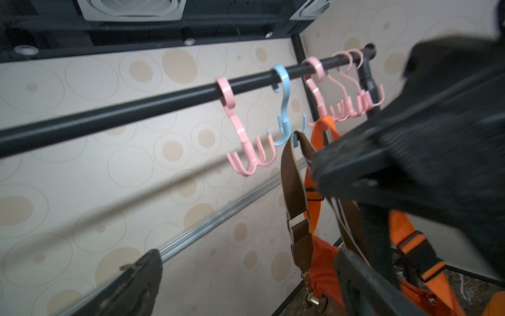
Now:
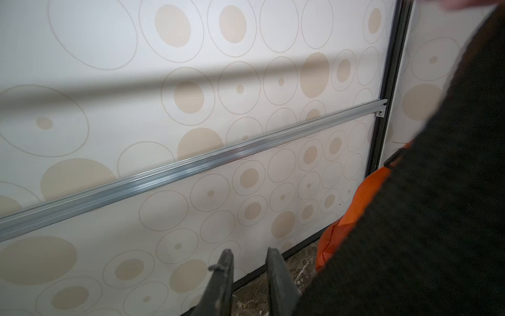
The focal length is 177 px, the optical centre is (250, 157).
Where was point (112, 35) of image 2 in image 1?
[140, 167]
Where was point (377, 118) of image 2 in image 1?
hidden
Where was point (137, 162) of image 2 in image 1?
[157, 241]
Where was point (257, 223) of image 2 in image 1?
[257, 270]
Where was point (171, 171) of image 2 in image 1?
[184, 238]
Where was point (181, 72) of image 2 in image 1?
[180, 173]
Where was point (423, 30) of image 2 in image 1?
[326, 102]
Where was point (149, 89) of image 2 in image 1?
[162, 189]
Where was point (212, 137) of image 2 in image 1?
[206, 208]
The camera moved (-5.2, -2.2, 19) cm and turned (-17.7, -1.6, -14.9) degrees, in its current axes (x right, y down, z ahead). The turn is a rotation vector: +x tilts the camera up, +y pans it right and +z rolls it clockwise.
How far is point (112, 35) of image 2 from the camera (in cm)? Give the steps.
In image 1: (140, 167)
Lens distortion: small, but non-square pixels can throw off triangulation
Depth by eye ≈ 27.5 cm
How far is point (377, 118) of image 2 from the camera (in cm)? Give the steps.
In image 1: hidden, so can't triangulate
Depth by eye ≈ 66.0 cm
